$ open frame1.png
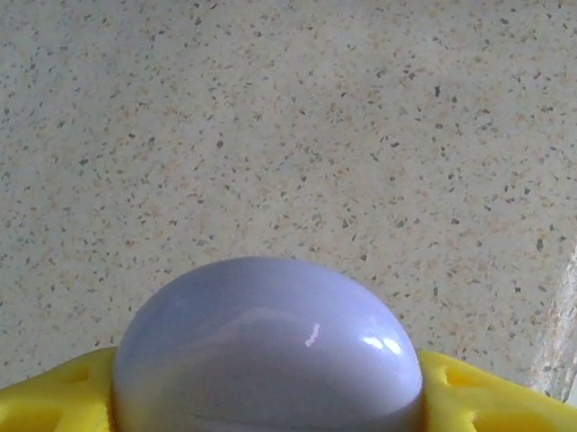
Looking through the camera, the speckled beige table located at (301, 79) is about 26.0 centimeters away.
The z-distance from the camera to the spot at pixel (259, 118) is 25.9 centimeters.
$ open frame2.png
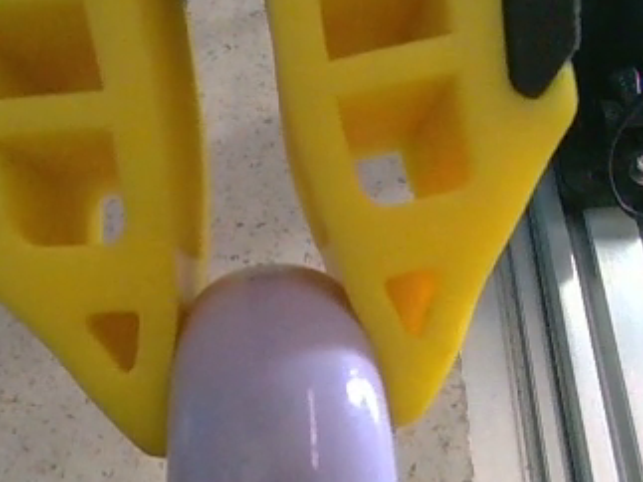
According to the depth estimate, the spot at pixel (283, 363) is 6.5 centimeters from the camera.
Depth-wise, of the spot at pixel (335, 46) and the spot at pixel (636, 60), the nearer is the spot at pixel (335, 46).
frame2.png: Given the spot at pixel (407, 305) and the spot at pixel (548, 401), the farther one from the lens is the spot at pixel (548, 401).
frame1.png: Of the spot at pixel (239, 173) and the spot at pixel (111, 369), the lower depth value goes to the spot at pixel (111, 369).
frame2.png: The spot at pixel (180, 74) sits 7.7 centimeters from the camera.
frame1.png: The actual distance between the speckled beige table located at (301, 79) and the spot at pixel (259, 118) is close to 3.0 centimeters.
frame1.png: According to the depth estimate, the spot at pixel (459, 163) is 24.6 centimeters from the camera.
